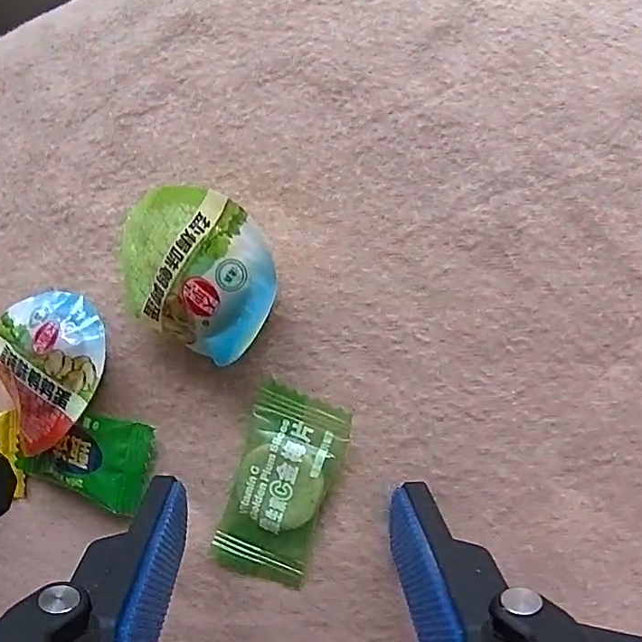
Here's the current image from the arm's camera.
**Question:** To centre the green egg-shaped cup in a zoomed-in view, which direction should the view window pan, left or right?
**Answer:** Left

**Question:** Turning the picture 90 degrees clockwise into portrait, which half would hold the green egg-shaped cup, the bottom or top?
**Answer:** Top

